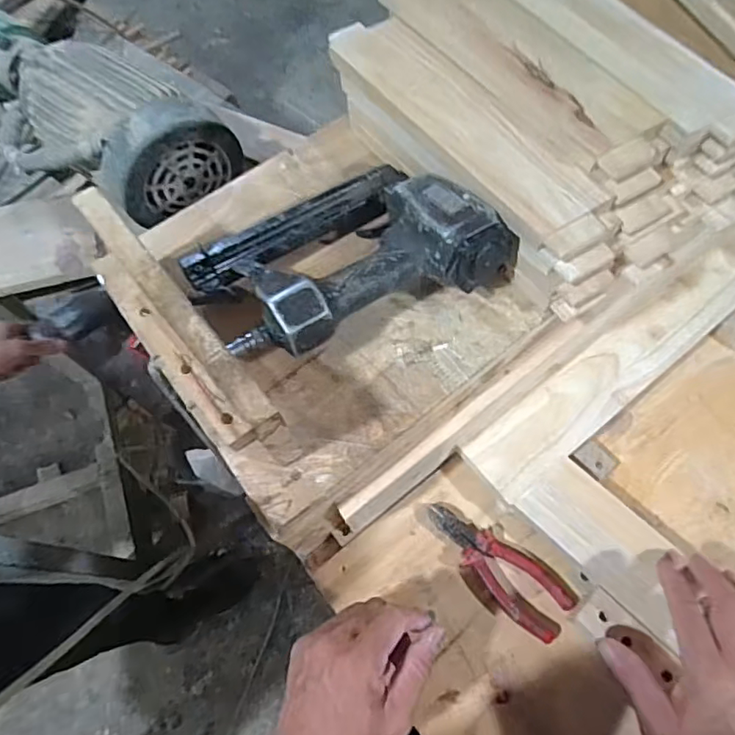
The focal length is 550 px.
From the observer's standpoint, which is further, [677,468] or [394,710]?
[677,468]

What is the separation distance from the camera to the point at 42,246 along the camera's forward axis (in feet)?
2.740

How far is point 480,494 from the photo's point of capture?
1.807 ft

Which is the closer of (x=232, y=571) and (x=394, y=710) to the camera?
(x=394, y=710)

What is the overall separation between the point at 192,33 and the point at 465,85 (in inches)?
80.67

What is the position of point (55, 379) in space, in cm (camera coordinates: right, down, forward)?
(-85.5, 3.3, 155.3)

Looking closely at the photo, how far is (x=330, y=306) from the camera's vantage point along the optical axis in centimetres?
40.9

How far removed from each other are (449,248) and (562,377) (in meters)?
0.223

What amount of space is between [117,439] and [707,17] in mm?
1440

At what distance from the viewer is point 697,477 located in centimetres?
54.6

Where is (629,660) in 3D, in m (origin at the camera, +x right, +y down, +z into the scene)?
(0.204, 0.227, 0.415)

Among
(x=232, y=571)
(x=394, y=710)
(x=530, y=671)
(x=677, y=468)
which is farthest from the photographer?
(x=232, y=571)

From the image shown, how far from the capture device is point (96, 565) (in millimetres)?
1118

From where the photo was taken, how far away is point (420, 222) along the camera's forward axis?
1.411 ft

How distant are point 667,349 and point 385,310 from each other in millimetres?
318

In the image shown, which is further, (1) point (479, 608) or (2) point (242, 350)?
(1) point (479, 608)

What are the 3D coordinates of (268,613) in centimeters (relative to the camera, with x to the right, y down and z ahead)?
(-23.3, 58.3, 131.5)

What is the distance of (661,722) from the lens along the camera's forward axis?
0.381 meters

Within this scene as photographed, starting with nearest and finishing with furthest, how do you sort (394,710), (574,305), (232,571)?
1. (394,710)
2. (574,305)
3. (232,571)

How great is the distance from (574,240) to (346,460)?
24.2cm

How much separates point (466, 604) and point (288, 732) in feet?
0.651

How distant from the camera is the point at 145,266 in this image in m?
0.380

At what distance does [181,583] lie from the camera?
4.362 feet
